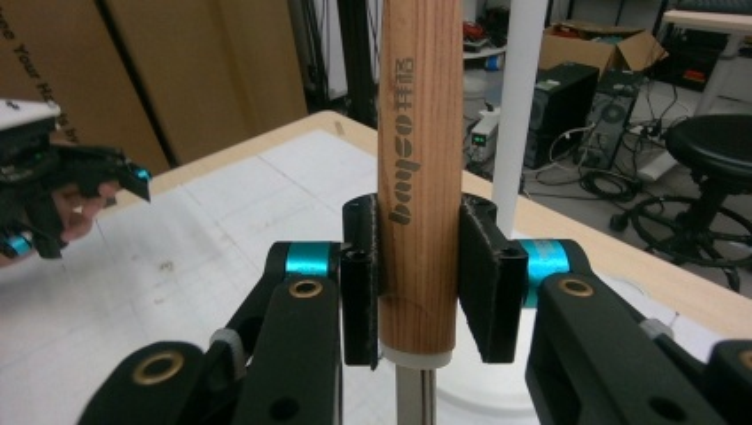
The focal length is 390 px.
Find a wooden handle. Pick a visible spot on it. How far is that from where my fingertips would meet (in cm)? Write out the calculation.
Where the fingertips would meet: pixel (406, 234), depth ≈ 11.2 cm
Wooden handle: pixel (421, 34), depth ≈ 8.7 cm
Ahead = object depth - fingertip depth = 8.7 - 11.2 = -2.5 cm
Right of the fingertips ≈ 0.1 cm
Down from the fingertips ≈ -4.7 cm
Straight-line distance = √(ahead² + right² + down²) = √((-2.5)² + 0.1² + (-4.7)²) = 5.3 cm
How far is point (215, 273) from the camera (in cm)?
43.8
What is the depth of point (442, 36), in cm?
8.8
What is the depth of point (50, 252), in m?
0.331
